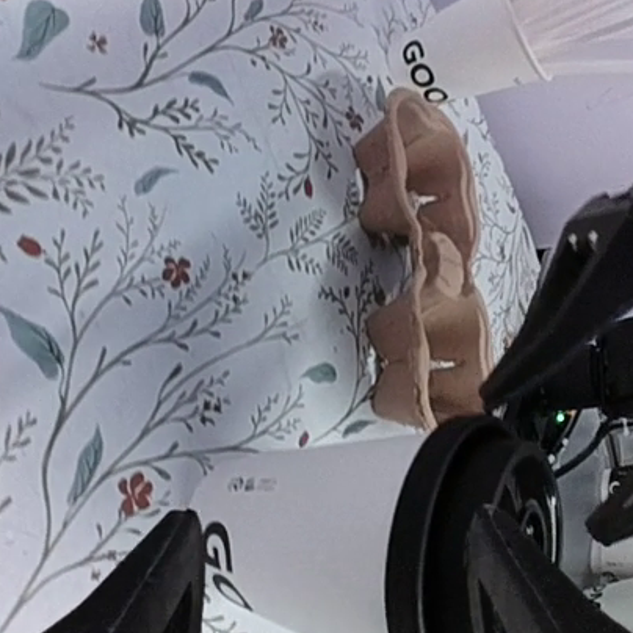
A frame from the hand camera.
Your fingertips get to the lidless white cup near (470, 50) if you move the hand 4 inches to the right, 3 inches up and 13 inches forward.
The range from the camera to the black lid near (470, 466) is 5 inches.
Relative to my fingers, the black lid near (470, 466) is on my right.
